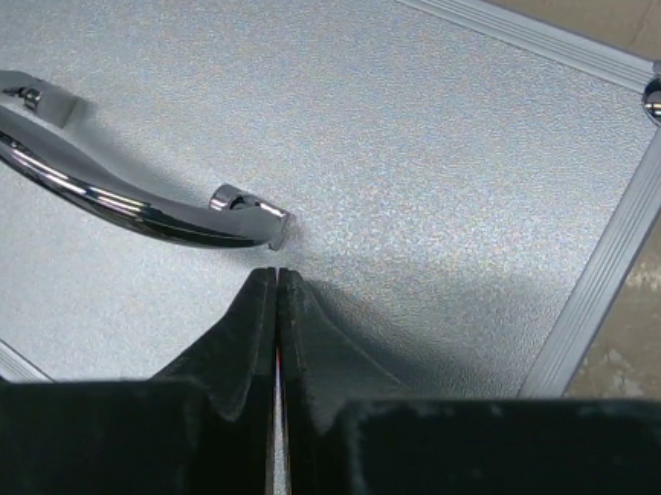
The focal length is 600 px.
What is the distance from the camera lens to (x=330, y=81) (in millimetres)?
158

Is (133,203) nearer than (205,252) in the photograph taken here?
Yes

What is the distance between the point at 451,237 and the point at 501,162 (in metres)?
0.022

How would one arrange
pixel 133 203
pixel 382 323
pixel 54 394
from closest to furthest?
1. pixel 54 394
2. pixel 133 203
3. pixel 382 323

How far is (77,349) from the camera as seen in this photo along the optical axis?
0.166 m

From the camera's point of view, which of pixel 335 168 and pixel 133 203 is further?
pixel 335 168

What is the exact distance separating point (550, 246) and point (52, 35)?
15.6 cm

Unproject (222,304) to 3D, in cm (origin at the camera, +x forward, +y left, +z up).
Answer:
(15.8, 2.9, -1.5)

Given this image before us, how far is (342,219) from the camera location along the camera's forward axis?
15.4cm

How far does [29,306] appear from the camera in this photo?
0.559ft

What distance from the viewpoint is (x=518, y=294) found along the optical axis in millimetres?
143

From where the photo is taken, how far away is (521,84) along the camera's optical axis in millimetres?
147

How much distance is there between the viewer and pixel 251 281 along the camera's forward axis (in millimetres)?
133

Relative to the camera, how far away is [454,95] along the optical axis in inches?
5.92

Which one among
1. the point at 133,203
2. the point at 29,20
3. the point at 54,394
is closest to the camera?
the point at 54,394

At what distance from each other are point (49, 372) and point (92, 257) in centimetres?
3.4

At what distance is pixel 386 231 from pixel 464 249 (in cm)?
1.9

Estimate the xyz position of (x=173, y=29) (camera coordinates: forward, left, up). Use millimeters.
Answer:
(167, 45, 63)

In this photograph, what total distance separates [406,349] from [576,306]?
0.039 m

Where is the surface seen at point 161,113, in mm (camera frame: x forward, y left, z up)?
(167, 48, 38)

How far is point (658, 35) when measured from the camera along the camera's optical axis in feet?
0.959

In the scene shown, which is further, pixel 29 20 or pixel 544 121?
pixel 29 20
